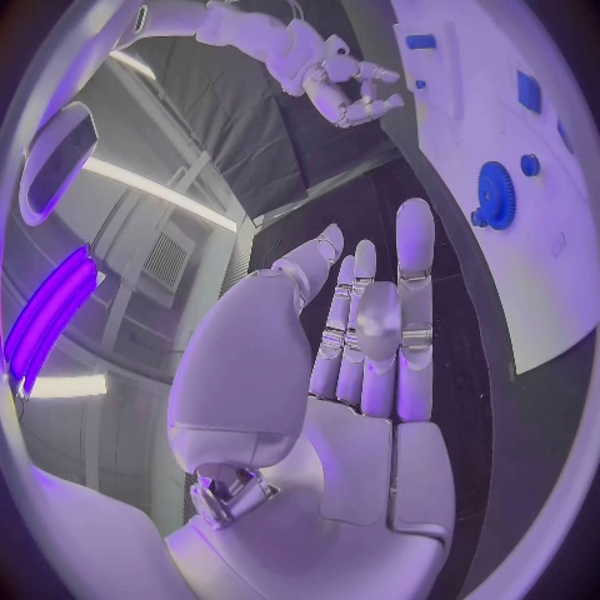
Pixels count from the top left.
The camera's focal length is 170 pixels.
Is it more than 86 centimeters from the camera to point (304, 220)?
Yes
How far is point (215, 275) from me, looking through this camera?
Somewhere near 168 centimeters.
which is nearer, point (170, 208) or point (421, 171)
Point (421, 171) is closer to the camera.
